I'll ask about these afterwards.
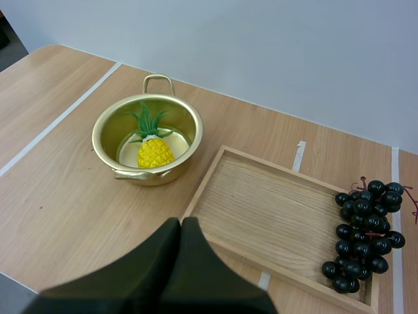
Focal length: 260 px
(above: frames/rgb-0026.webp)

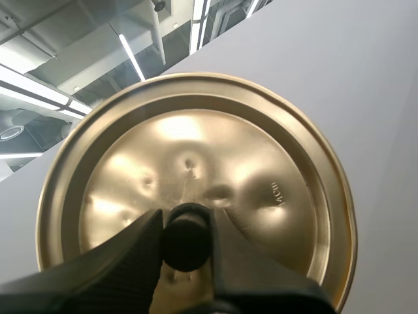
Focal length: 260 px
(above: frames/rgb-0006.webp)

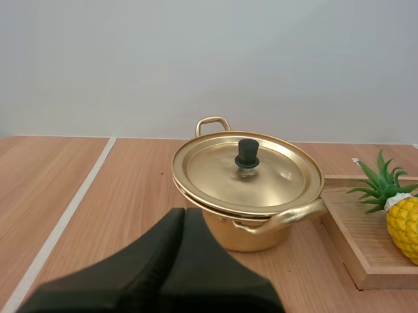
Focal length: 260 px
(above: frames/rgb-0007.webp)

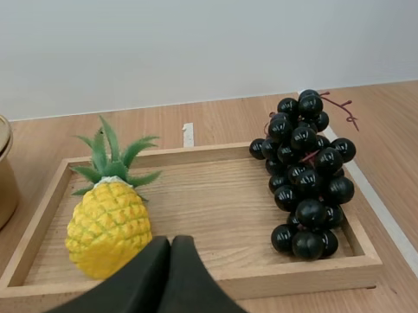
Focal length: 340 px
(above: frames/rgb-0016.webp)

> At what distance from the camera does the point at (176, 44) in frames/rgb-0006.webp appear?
232.3 cm.
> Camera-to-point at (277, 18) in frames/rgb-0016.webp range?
42.2 cm.
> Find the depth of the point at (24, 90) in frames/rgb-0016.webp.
46.1 cm.
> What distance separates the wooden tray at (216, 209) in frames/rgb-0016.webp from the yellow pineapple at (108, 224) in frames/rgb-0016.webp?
10.7 cm.
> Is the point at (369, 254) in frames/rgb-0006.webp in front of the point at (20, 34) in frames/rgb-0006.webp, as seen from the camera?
Yes.
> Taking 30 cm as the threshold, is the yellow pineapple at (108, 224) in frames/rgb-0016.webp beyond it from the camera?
No.
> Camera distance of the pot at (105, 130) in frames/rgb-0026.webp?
39.8 cm.
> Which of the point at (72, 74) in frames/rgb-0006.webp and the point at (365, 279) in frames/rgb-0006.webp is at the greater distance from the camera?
The point at (72, 74) in frames/rgb-0006.webp.
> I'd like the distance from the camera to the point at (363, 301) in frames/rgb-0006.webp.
52.9 cm.
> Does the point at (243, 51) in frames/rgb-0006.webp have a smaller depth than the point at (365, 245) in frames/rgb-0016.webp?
No.
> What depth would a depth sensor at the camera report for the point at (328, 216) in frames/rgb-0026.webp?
38.0 cm.
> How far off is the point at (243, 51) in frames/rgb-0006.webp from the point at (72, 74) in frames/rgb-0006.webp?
168.7 cm.
